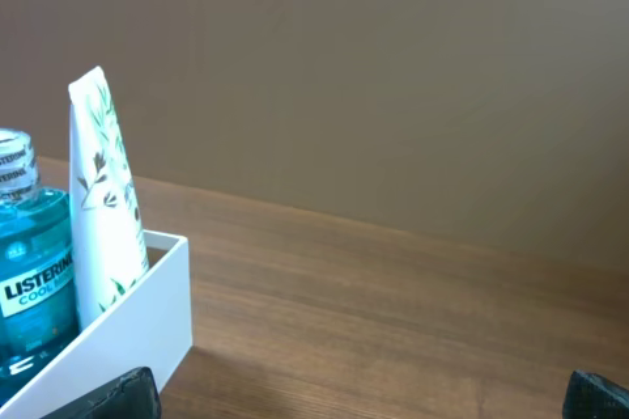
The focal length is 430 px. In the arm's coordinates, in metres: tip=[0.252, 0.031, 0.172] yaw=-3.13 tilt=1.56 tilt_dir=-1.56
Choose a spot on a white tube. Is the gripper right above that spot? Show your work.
White tube: at (107, 235)
Going straight down, the gripper lands: below the picture
Error right in the picture ≈ -0.151 m
Error up in the picture ≈ 0.157 m
Picture right, in the arm's axes = (cos(yaw), sin(yaw)) = (cos(-3.13), sin(-3.13)) = (-1.000, -0.012)
Picture up, in the arm's axes = (-sin(yaw), cos(yaw)) = (0.012, -1.000)
Move = error right × picture right + error up × picture up = -0.151 × (-1.000, -0.012) + 0.157 × (0.012, -1.000) = (0.153, -0.155) m
Goal = tip + move = (0.252, 0.031) + (0.153, -0.155) = (0.405, -0.124) m
Distance to move = √(0.153² + (-0.155)²) = 0.218 m
Lined up (within 0.02 m)? 0.218 ≥ 0.02, so no
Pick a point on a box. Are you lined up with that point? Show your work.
Box: at (139, 335)
Going straight down, the gripper lands: below the picture
Error right in the picture ≈ -0.129 m
Error up in the picture ≈ 0.141 m
Picture right, in the arm's axes = (cos(yaw), sin(yaw)) = (cos(-3.13), sin(-3.13)) = (-1.000, -0.012)
Picture up, in the arm's axes = (-sin(yaw), cos(yaw)) = (0.012, -1.000)
Move = error right × picture right + error up × picture up = -0.129 × (-1.000, -0.012) + 0.141 × (0.012, -1.000) = (0.131, -0.139) m
Goal = tip + move = (0.252, 0.031) + (0.131, -0.139) = (0.383, -0.108) m
Distance to move = √(0.131² + (-0.139)²) = 0.191 m
Lined up (within 0.02 m)? 0.191 ≥ 0.02, so no
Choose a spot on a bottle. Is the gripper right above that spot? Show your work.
Bottle: at (15, 229)
Going straight down, the gripper lands: below the picture
Error right in the picture ≈ -0.191 m
Error up in the picture ≈ 0.139 m
Picture right, in the arm's axes = (cos(yaw), sin(yaw)) = (cos(-3.13), sin(-3.13)) = (-1.000, -0.012)
Picture up, in the arm's axes = (-sin(yaw), cos(yaw)) = (0.012, -1.000)
Move = error right × picture right + error up × picture up = -0.191 × (-1.000, -0.012) + 0.139 × (0.012, -1.000) = (0.193, -0.137) m
Goal = tip + move = (0.252, 0.031) + (0.193, -0.137) = (0.445, -0.106) m
Distance to move = √(0.193² + (-0.137)²) = 0.237 m
Lined up (within 0.02 m)? 0.237 ≥ 0.02, so no
